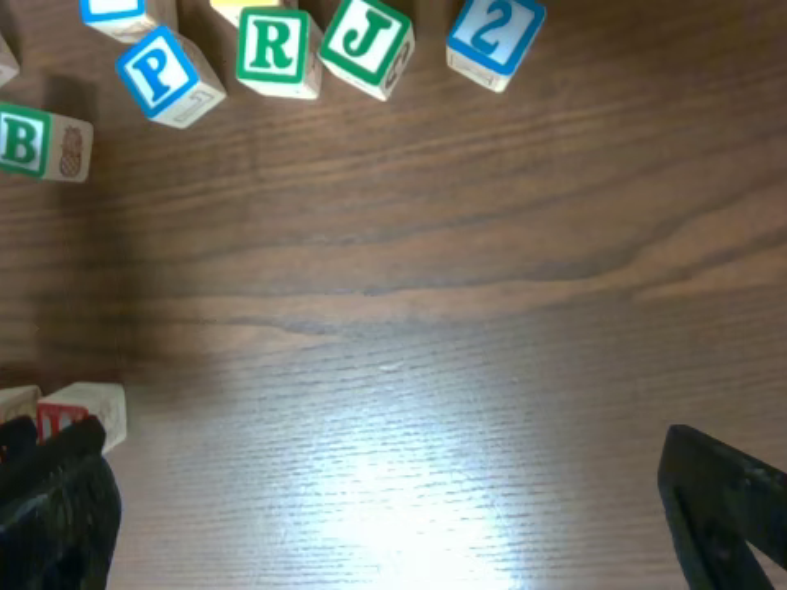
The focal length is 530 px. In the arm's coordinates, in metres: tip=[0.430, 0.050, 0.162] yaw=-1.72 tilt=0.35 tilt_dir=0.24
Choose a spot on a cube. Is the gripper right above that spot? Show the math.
Cube: pixel (487, 30)
Spot straight below the gripper: (421, 328)
Gap right in the image ≈ 0.026 m
Gap up in the image ≈ 0.126 m
Image right, in the arm's axes = (cos(yaw), sin(yaw)) = (cos(-1.72), sin(-1.72)) = (-0.149, -0.989)
Image up, in the arm's axes = (-sin(yaw), cos(yaw)) = (0.989, -0.149)
Move = gap right * image right + gap up * image up = 0.026 * (-0.149, -0.989) + 0.126 * (0.989, -0.149) = (0.121, -0.044) m
Target = tip + move = (0.430, 0.050) + (0.121, -0.044) = (0.551, 0.006) m
Length of the move = sqrt(0.121^2 + (-0.044)^2) = 0.129 m
Lined up (within 0.02 m)? 0.129 >= 0.02, so no
